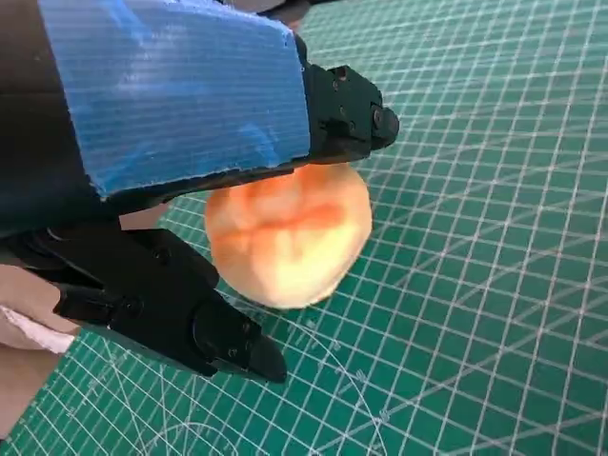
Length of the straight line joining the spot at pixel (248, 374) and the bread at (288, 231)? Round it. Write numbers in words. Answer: two inches
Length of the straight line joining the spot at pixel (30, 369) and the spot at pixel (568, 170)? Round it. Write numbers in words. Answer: twenty-nine inches
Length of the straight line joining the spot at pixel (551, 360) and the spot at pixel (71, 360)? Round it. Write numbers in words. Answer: nine inches
